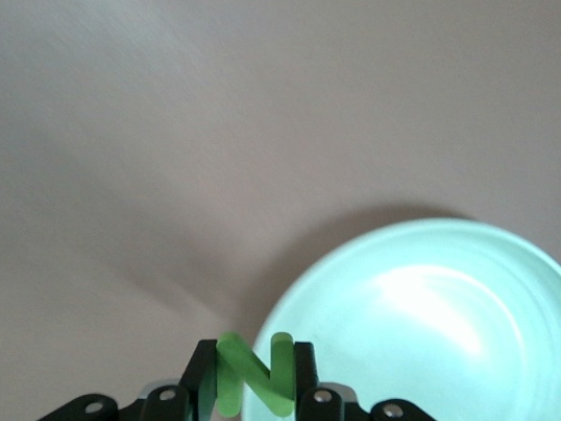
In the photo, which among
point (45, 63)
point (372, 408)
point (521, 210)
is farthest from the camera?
point (521, 210)

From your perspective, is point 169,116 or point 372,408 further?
point 169,116

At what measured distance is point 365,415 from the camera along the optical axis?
0.114m

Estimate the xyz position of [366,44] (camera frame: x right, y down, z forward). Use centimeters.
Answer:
(4.5, -8.7, 21.4)

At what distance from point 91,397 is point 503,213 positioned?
222mm

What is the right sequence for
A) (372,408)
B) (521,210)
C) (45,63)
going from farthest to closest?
(521,210) > (45,63) > (372,408)

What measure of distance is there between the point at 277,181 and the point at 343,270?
58mm

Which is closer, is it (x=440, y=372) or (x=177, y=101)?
(x=177, y=101)

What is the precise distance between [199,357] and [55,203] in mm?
125

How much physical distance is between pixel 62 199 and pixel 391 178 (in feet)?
0.577

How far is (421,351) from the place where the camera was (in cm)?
22.9

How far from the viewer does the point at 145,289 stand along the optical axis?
0.218 meters

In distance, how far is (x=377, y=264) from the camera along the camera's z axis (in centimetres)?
21.5

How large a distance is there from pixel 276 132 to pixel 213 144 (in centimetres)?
3.4

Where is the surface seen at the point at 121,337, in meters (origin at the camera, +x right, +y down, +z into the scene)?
(-0.088, 0.070, 0.220)

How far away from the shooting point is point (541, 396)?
0.231m

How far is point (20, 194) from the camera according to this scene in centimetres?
20.9

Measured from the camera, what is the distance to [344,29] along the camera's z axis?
0.213 meters

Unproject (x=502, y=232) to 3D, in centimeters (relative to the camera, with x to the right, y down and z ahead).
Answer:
(11.1, 1.1, 20.0)

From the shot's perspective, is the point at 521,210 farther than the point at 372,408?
Yes

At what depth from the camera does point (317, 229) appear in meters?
0.222

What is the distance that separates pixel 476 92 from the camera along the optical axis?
22.1 cm

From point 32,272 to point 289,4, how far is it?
194 mm
